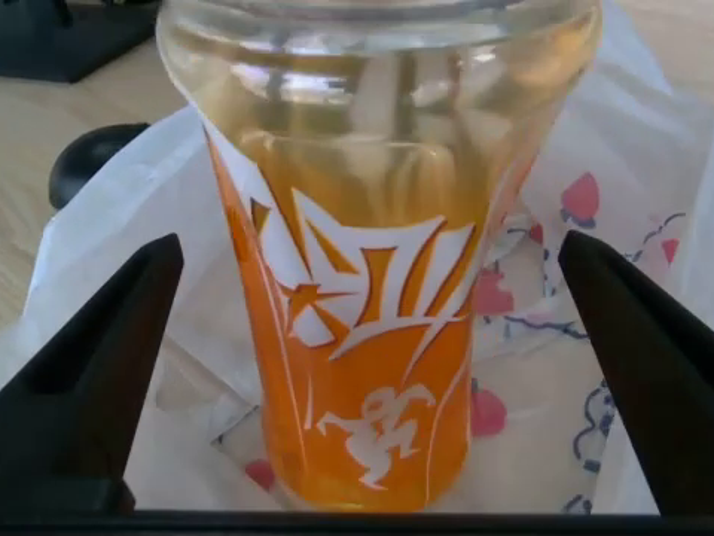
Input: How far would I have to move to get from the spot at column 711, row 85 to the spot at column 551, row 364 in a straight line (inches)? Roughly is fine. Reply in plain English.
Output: The estimated distance from the spot at column 551, row 364 to the spot at column 711, row 85 is 11 inches.
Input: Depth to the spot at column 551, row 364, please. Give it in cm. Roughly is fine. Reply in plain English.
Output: Looking through the camera, the spot at column 551, row 364 is about 24 centimeters away.
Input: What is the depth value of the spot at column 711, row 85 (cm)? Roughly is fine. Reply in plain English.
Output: The spot at column 711, row 85 sits 37 centimeters from the camera.
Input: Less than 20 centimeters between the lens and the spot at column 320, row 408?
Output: Yes
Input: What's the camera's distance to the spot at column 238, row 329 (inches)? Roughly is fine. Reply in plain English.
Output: Relative to the camera, the spot at column 238, row 329 sits at a depth of 9 inches.
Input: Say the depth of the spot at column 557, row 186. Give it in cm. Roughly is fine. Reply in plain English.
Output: Along the camera's viewing axis, the spot at column 557, row 186 is 26 centimeters out.
